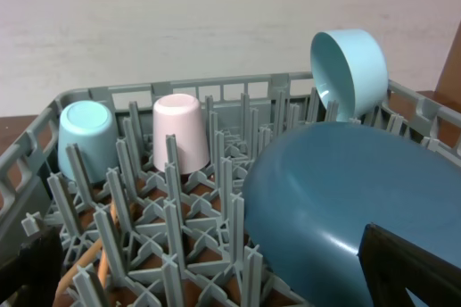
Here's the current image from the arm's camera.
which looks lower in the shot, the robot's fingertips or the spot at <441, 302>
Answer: the spot at <441, 302>
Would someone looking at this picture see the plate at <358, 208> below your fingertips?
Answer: no
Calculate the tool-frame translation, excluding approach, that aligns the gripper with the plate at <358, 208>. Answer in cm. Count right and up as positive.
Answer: (+9.7, -4.7)
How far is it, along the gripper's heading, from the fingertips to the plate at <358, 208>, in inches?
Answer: 3.4
